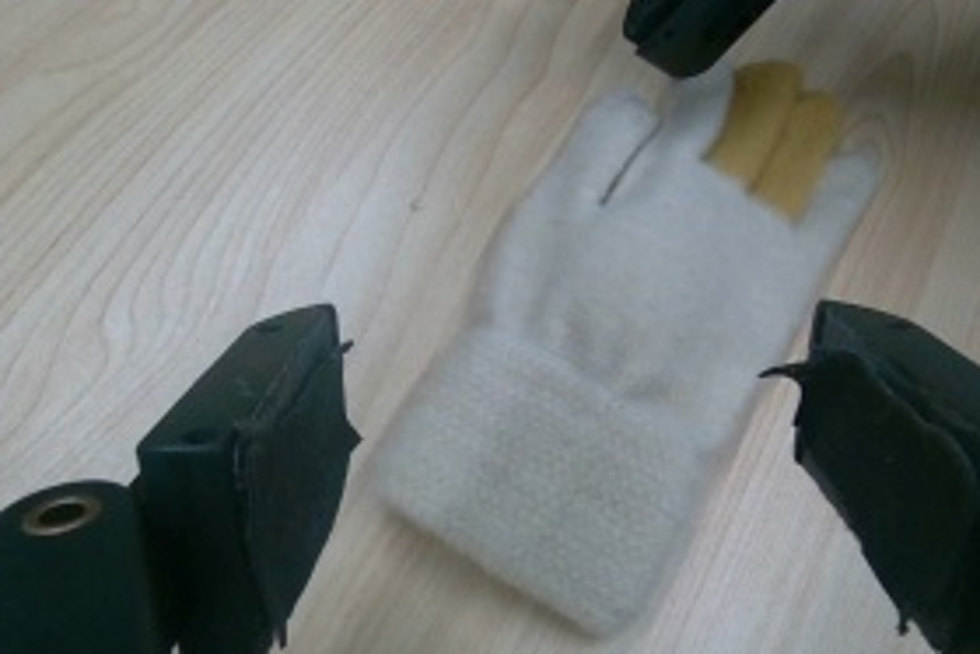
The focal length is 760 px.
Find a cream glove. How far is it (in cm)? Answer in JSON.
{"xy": [565, 435], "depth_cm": 19.2}
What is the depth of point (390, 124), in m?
0.245
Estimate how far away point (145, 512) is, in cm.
7.2
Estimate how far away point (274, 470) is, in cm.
7.9
